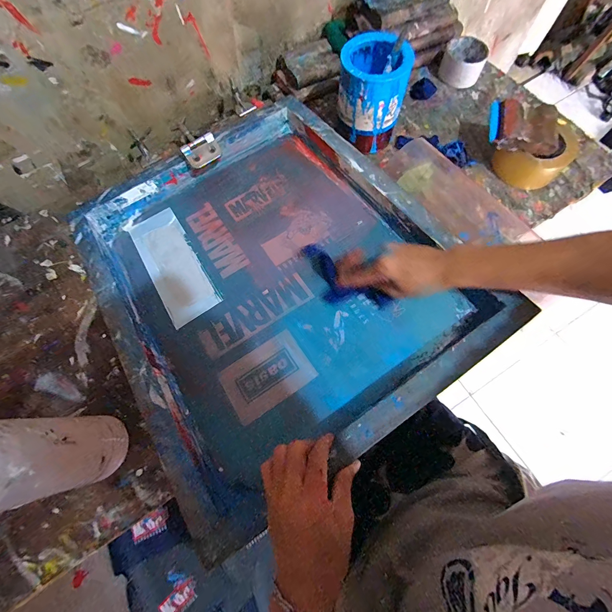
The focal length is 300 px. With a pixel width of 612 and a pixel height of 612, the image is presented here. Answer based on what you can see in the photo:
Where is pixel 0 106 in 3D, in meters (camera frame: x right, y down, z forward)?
(-0.465, -0.303, 0.459)

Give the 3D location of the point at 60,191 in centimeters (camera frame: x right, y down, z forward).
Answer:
(-47.9, -22.4, 58.7)

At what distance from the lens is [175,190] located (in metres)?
0.55

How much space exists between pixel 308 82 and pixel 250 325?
49.2 cm

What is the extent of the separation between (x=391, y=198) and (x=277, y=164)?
0.23 meters

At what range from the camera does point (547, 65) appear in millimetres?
1530

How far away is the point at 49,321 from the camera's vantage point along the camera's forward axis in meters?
0.48

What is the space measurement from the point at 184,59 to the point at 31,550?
30.26 inches

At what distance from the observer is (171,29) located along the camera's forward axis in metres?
0.49

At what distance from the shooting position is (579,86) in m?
1.50

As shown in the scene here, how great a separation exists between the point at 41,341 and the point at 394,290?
54.0cm

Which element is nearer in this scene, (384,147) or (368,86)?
(368,86)

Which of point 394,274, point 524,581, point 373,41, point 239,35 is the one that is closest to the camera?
point 524,581

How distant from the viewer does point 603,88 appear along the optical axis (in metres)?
1.46

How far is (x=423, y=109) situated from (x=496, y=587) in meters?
0.72

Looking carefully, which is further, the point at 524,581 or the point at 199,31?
the point at 199,31

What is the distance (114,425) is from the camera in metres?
0.41

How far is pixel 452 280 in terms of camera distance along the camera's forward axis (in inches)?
14.21

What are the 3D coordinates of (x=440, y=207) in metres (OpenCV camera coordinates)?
(0.236, -0.173, 0.528)

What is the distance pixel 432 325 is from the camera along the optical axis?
16.02 inches

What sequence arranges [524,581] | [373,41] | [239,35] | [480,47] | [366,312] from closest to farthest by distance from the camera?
[524,581], [366,312], [373,41], [239,35], [480,47]

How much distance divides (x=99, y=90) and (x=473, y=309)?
0.68 metres

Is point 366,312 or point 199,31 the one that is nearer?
point 366,312
